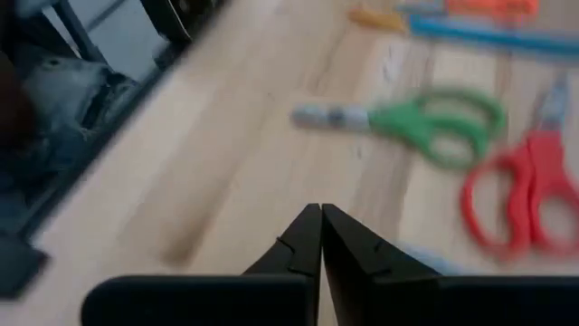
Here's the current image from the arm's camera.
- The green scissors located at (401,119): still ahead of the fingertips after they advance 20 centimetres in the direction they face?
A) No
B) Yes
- A
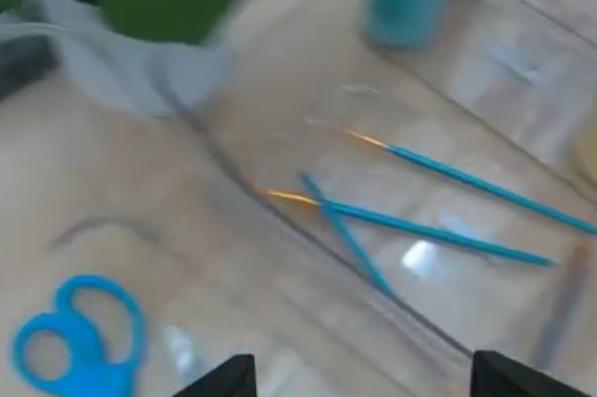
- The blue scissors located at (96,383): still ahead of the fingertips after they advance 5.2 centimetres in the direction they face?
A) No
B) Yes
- B
